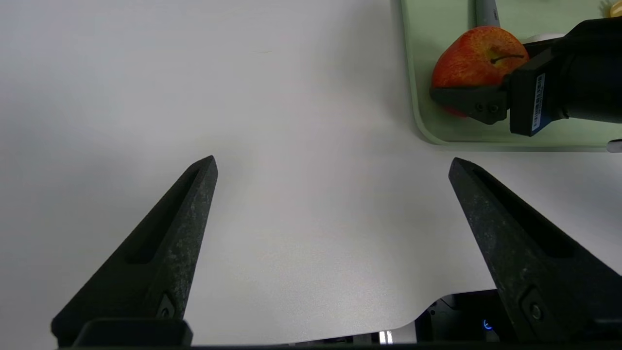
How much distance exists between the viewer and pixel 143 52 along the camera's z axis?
277mm

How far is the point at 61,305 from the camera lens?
23.0cm

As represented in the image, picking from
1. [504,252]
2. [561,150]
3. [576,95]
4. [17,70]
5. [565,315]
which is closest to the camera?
[565,315]

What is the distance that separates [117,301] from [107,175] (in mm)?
226

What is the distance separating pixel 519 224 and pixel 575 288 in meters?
0.023

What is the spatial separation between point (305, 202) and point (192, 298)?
0.120 meters

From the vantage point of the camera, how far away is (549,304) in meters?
0.075

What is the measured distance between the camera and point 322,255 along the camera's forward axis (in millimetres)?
276

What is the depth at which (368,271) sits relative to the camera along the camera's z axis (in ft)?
0.922

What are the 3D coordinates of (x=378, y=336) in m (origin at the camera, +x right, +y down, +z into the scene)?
(0.068, 0.159, 0.311)

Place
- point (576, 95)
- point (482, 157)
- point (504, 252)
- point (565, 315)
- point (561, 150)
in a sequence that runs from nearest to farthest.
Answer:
1. point (565, 315)
2. point (504, 252)
3. point (576, 95)
4. point (482, 157)
5. point (561, 150)

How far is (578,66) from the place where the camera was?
214mm

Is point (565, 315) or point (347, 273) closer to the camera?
point (565, 315)

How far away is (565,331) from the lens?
0.070 m

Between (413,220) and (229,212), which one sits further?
(413,220)

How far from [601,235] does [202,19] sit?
1.553 ft

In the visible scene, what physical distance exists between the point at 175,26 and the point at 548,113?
0.322 metres

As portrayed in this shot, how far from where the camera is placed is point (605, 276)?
2.86 inches

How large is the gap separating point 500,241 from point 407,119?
24.0 cm

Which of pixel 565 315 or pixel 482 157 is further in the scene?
pixel 482 157

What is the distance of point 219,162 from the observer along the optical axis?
27.3 centimetres

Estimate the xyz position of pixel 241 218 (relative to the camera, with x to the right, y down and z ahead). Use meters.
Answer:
(-0.059, 0.035, 0.268)

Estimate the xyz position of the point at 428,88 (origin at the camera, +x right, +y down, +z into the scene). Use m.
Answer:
(0.123, -0.093, 0.326)
